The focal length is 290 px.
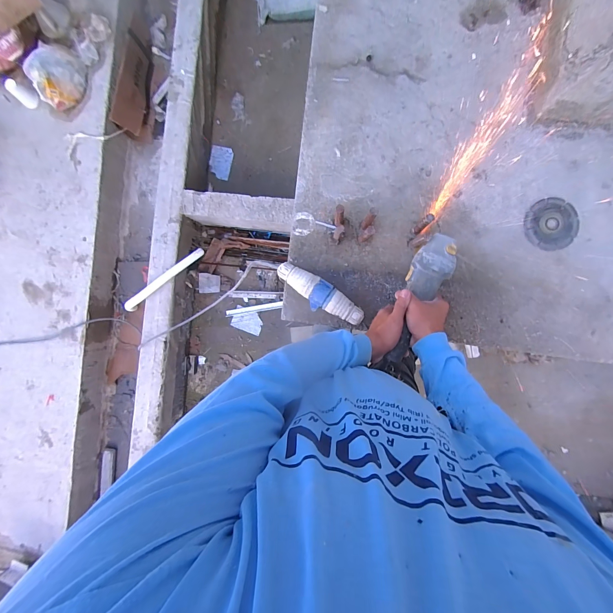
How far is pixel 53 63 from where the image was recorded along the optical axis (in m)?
1.157

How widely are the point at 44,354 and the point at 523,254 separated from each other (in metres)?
1.790

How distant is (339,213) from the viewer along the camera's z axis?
55.4cm

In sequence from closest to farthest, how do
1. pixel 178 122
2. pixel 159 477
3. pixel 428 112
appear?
1. pixel 159 477
2. pixel 428 112
3. pixel 178 122

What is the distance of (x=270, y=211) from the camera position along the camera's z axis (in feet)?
3.791

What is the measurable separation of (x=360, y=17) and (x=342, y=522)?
834 mm

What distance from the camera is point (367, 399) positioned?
31.6cm

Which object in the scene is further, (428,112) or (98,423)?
(98,423)

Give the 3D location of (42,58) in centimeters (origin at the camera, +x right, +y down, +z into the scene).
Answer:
(-103.8, -97.6, 113.3)

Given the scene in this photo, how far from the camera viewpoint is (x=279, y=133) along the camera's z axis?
1415 millimetres

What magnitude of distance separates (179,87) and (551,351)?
59.75 inches

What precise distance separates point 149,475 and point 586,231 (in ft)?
2.643

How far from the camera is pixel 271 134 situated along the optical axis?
1401 millimetres

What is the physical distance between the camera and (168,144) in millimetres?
1173

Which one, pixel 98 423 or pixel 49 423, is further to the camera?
pixel 98 423

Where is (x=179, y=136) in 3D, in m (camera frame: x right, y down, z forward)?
(-0.511, -0.685, 1.162)

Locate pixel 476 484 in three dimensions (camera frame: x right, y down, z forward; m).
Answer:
(0.150, 0.158, 0.255)

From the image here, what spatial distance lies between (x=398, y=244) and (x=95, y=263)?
1.350 meters

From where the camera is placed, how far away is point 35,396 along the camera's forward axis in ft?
4.221

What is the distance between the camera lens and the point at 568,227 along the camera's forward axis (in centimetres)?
57.5

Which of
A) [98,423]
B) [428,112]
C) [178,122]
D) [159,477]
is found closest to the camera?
[159,477]

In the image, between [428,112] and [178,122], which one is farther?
[178,122]

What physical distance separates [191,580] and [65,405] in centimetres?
158.1
